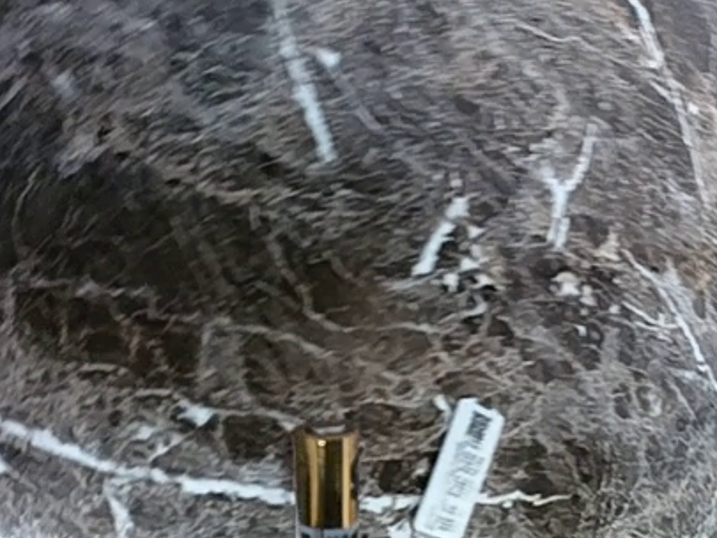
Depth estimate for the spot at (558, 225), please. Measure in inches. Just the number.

10.4

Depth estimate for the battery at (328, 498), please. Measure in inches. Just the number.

3.5

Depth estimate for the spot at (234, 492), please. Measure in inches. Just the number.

7.8

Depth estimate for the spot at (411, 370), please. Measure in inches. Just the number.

9.0

